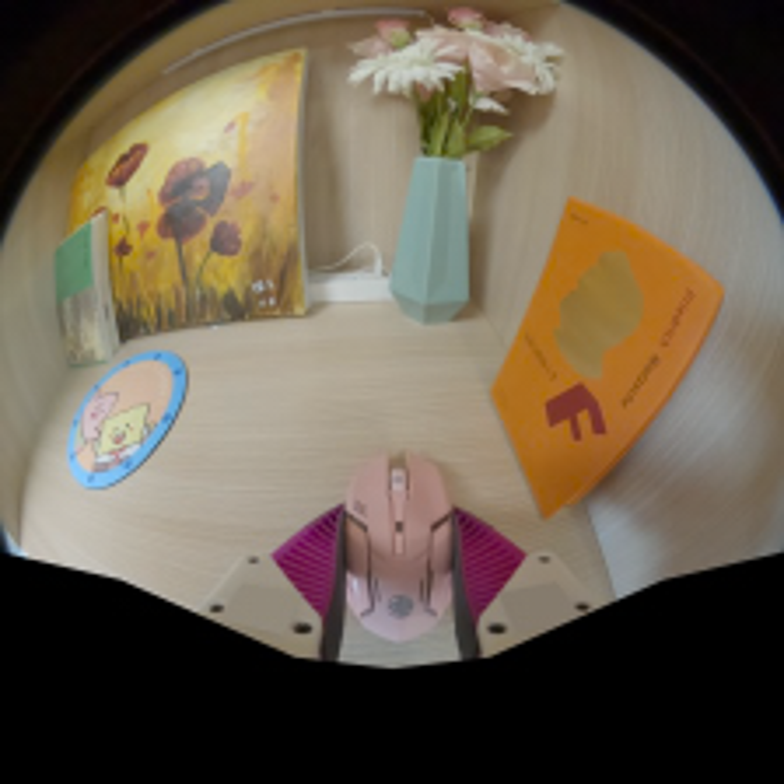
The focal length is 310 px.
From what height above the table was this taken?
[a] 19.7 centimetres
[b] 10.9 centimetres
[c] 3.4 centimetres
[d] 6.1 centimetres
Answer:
a
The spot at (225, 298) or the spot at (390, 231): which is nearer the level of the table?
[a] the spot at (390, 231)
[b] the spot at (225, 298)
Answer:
b
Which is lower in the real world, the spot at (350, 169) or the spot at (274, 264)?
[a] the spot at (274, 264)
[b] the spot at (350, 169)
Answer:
a
